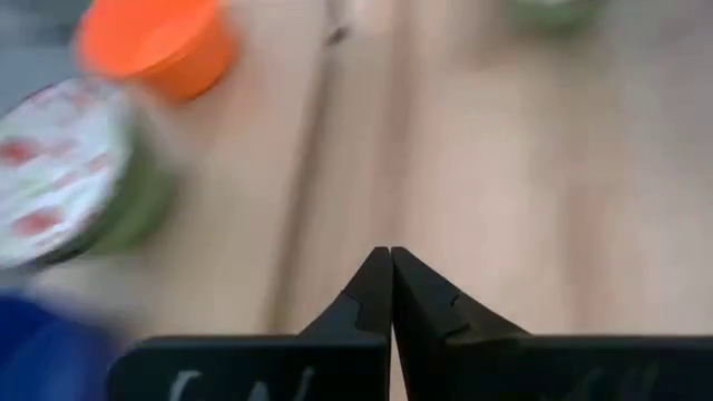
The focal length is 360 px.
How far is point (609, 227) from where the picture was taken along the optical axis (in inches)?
9.50

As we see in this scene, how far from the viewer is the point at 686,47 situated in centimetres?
27.3

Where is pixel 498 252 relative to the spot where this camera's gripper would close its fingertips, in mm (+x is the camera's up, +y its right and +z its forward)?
(-15, 87, 142)

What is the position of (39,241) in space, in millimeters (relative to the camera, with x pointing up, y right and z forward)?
(-20, -176, 197)

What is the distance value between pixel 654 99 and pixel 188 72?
348 millimetres

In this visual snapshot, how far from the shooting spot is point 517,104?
28.7 centimetres

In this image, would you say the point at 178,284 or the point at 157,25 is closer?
the point at 178,284

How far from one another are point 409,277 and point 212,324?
7.71 inches

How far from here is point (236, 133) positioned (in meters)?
0.28

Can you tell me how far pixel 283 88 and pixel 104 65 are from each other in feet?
0.46

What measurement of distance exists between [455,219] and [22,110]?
0.30 metres

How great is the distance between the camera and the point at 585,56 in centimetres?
28.9

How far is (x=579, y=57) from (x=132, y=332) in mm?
396

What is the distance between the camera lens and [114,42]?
29.1cm

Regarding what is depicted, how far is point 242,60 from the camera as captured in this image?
1.011 feet

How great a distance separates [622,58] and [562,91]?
54 mm

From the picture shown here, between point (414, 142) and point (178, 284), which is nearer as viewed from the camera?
point (178, 284)

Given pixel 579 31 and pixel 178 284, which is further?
pixel 579 31

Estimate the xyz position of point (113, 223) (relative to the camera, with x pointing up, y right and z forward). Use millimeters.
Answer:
(-11, -141, 205)

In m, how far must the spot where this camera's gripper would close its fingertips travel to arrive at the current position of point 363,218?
0.17

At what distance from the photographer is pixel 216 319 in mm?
235

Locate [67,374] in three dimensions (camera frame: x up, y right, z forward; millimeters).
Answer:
(-116, -199, 244)

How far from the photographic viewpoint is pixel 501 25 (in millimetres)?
317

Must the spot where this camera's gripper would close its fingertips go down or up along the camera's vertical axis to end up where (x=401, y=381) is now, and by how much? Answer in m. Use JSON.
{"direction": "down", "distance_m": 0.097}

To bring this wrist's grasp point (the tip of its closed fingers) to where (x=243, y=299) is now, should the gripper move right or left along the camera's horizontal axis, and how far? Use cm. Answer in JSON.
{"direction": "left", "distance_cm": 8.6}
